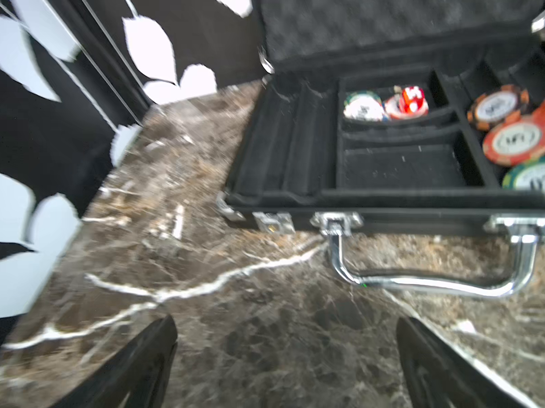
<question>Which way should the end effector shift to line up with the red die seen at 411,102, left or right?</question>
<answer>right</answer>
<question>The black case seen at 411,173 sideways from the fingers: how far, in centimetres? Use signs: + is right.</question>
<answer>+10.8</answer>
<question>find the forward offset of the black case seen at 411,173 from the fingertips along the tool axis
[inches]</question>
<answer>4.7</answer>
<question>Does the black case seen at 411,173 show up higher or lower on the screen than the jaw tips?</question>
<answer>higher</answer>
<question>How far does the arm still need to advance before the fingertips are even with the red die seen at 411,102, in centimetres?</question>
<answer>17.3</answer>
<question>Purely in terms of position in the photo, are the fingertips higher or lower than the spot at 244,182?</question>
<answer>lower</answer>
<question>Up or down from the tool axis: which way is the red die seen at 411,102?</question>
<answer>up</answer>
